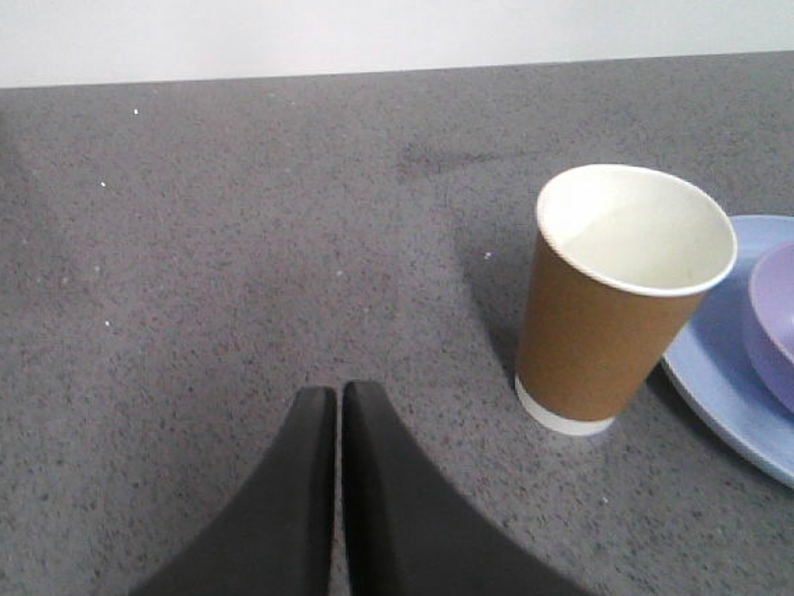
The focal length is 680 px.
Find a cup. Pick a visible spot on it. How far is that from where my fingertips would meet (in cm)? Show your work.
Where the fingertips would meet: at (337, 426), depth ≈ 12.0 cm
Cup: at (614, 302), depth ≈ 29.6 cm
Forward = object depth - fingertip depth = 29.6 - 12.0 = 17.6 cm
Right of the fingertips ≈ 11.9 cm
Down from the fingertips ≈ -1.0 cm
Total distance = √(forward² + right² + down²) = √(17.6² + 11.9² + (-1.0)²) = 21.3 cm
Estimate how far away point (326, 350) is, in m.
0.42
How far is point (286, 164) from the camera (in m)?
0.56
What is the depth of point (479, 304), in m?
0.45
